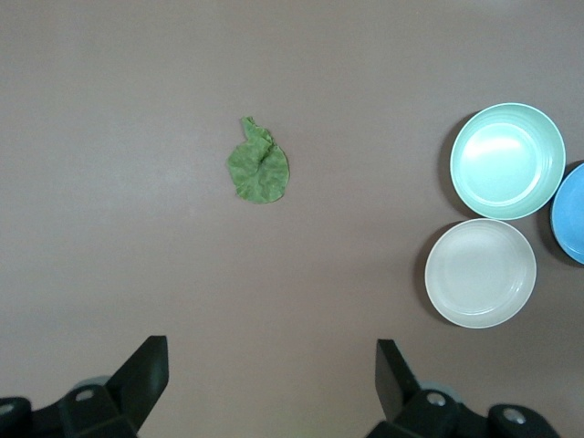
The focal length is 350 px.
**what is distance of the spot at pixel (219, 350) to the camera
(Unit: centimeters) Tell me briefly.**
The estimated depth of the spot at pixel (219, 350) from the camera is 65.3cm.

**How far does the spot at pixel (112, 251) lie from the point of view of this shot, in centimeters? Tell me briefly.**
From the viewpoint of this photo, the spot at pixel (112, 251) is 63.2cm away.

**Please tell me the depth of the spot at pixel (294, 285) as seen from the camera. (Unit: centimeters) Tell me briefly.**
Relative to the camera, the spot at pixel (294, 285) sits at a depth of 64.1cm.

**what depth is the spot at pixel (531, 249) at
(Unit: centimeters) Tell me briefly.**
From the lens, the spot at pixel (531, 249) is about 61.3cm away.

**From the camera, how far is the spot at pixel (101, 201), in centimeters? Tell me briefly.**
Seen from the camera, the spot at pixel (101, 201) lies at a depth of 62.3cm.

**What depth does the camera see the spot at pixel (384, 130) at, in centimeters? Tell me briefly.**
The estimated depth of the spot at pixel (384, 130) from the camera is 61.5cm.

